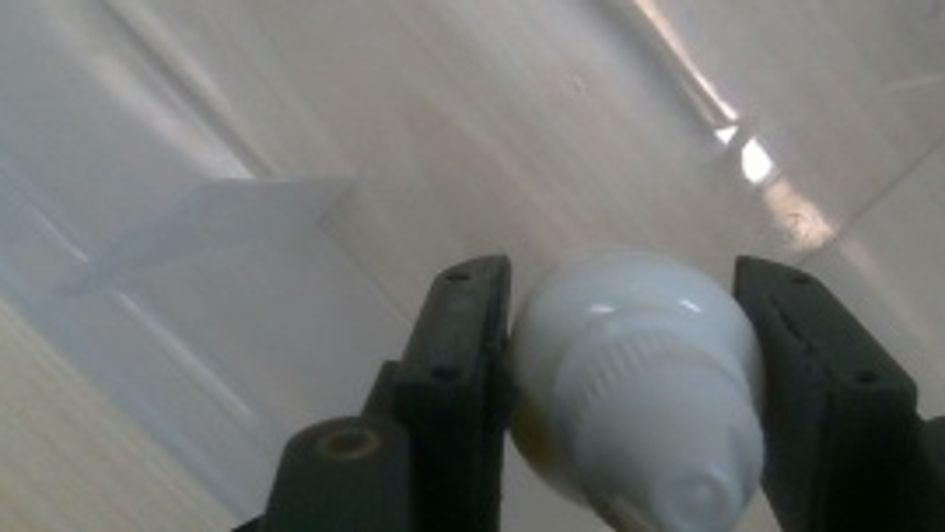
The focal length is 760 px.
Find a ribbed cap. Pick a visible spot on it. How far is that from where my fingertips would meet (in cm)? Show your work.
Where the fingertips would meet: at (608, 310), depth ≈ 11.2 cm
Ribbed cap: at (642, 393), depth ≈ 7.4 cm
Forward = object depth − fingertip depth = 7.4 − 11.2 = -3.8 cm
Right of the fingertips ≈ 0.0 cm
Down from the fingertips ≈ 0.6 cm
Distance = √(forward² + right² + down²) = √((-3.8)² + 0.0² + 0.6²) = 3.8 cm
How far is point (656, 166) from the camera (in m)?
0.191
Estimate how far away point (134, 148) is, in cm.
18.7
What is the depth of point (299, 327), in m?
0.196
